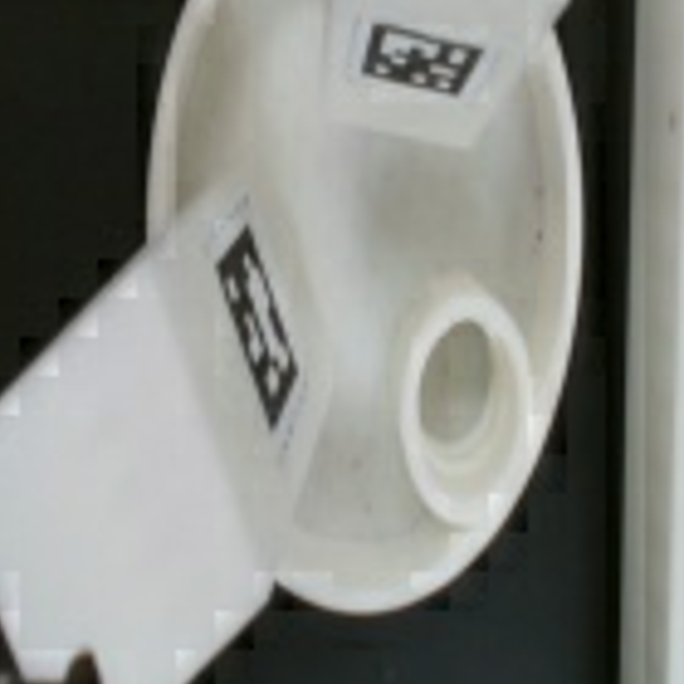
How long would a straight line from point x=378, y=251 to the seat at pixel x=354, y=232 be?
0.3 in
How far does the seat at pixel x=354, y=232 lie from the point of view of this shot?
8.0 in
what's the gap in depth from point x=70, y=564 to point x=676, y=549
2.6 in
Checking: how far is point x=26, y=217 from my camera right now?
8.0 in
